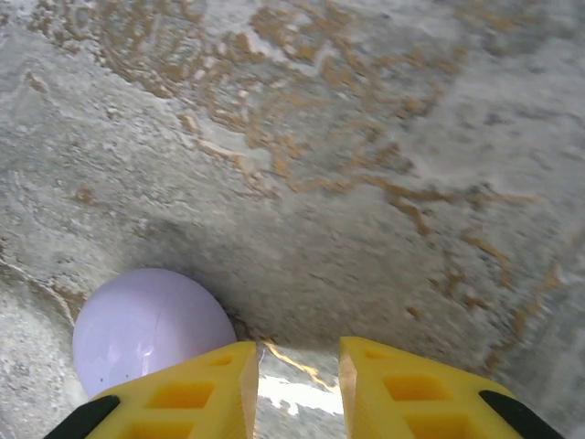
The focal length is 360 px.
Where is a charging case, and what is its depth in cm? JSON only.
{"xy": [151, 329], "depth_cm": 8.7}
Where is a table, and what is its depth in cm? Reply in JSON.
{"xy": [366, 137], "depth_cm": 8.4}
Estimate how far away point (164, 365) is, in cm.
8.6
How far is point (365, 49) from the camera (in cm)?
8.1
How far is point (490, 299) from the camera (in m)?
0.081
